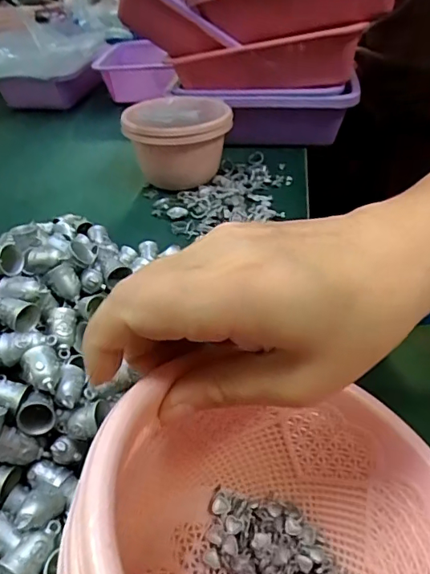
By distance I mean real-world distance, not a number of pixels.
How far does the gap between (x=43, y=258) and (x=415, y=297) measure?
1.027ft

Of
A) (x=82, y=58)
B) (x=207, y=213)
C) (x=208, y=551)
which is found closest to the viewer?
(x=208, y=551)

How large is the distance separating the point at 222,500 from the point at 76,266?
0.243 m

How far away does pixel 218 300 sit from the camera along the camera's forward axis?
0.156 m

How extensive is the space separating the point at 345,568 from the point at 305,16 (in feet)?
2.096

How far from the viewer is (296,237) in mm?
180

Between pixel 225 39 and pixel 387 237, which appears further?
pixel 225 39

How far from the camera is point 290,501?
24.8cm

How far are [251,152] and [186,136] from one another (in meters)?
0.185

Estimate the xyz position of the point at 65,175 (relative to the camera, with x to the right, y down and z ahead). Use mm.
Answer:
(-231, -172, 749)

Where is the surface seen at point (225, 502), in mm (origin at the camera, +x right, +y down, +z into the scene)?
(5, 109, 245)

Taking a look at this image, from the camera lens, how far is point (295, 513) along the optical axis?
246 mm

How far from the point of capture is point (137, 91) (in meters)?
0.986

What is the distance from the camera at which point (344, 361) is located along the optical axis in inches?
6.72

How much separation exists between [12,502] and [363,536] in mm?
224

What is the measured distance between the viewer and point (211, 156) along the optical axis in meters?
0.694

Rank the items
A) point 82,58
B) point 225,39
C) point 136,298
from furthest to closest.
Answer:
point 82,58 → point 225,39 → point 136,298

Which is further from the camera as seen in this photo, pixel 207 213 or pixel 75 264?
pixel 207 213

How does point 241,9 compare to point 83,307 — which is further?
point 241,9

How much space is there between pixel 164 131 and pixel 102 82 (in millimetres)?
505

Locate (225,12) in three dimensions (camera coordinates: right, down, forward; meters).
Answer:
(0.013, -0.372, 0.665)

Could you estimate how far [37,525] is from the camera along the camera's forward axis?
11.49 inches

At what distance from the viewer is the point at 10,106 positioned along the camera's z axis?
3.410 ft
